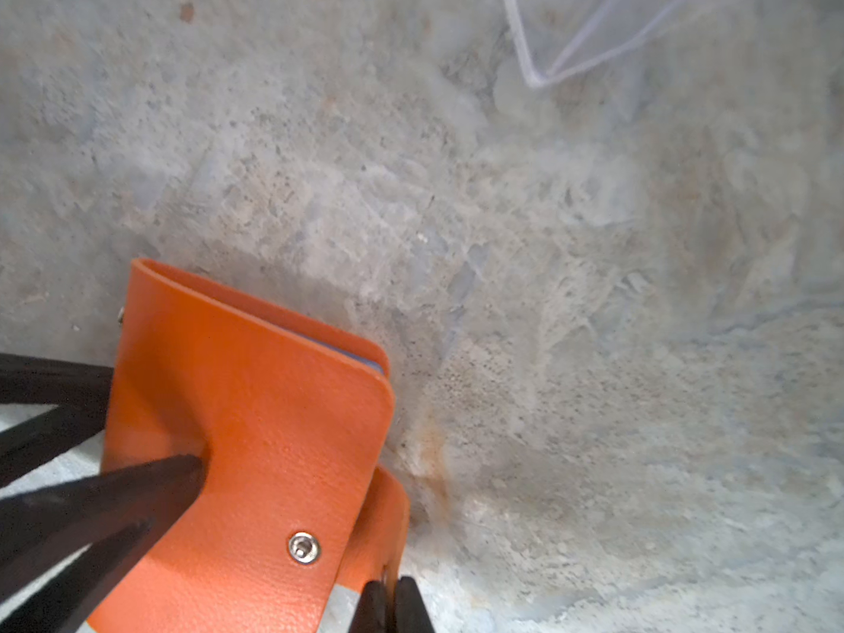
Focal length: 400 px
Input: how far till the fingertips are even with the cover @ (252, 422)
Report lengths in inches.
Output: 0.8in
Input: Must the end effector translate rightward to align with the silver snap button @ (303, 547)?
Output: no
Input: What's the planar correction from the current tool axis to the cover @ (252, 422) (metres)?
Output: 0.031m left, then 0.034m up
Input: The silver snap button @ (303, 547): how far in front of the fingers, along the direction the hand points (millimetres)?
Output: 11mm
